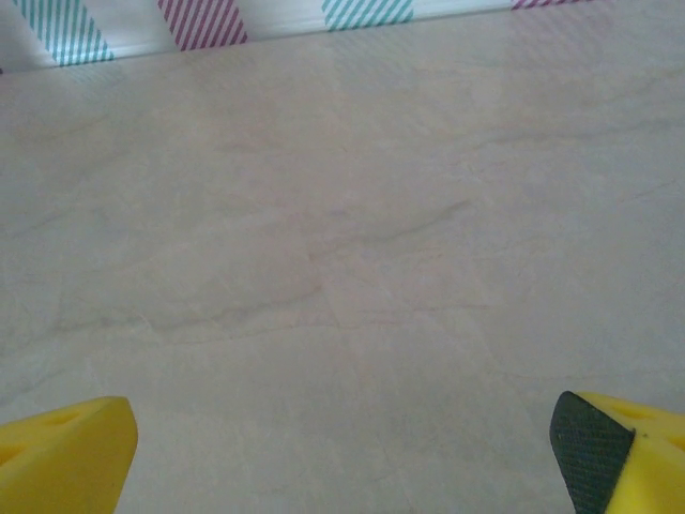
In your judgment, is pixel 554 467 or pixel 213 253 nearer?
pixel 554 467

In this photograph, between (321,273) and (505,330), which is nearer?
(505,330)

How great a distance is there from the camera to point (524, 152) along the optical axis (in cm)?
25.1

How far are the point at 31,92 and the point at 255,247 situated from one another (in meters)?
0.421

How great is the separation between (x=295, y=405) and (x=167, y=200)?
7.17 inches

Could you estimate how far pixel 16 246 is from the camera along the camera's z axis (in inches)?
11.49

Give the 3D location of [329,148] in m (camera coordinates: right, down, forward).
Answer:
(-0.006, -0.076, 0.292)

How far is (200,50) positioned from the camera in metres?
0.453

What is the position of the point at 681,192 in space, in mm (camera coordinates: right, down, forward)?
(173, -33, 210)

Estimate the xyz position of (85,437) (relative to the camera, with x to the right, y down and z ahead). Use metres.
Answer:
(-0.046, 0.033, 0.076)

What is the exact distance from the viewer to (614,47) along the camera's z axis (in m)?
0.303

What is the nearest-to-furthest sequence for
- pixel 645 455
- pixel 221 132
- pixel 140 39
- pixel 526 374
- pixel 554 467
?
pixel 645 455 → pixel 554 467 → pixel 526 374 → pixel 221 132 → pixel 140 39

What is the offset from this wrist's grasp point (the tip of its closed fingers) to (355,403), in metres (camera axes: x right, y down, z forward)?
(0.006, 0.025, 0.082)

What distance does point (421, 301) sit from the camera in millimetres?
200

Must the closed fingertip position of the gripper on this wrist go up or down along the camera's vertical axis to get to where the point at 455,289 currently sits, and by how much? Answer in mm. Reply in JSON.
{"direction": "up", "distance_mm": 20}

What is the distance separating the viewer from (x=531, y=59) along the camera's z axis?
12.38 inches

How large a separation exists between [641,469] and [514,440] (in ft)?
0.312

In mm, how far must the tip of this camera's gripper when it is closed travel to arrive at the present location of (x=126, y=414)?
47

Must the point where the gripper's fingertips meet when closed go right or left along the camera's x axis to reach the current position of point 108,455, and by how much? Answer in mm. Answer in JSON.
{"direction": "left", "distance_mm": 47}

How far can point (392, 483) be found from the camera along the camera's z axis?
0.153m

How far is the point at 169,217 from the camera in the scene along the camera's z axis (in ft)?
0.913

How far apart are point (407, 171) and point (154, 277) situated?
164 mm

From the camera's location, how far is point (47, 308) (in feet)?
0.808

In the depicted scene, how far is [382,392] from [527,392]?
57 mm

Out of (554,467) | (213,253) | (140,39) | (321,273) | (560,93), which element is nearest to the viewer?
(554,467)

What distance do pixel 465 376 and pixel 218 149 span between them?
244 millimetres

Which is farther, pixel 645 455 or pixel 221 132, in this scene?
pixel 221 132
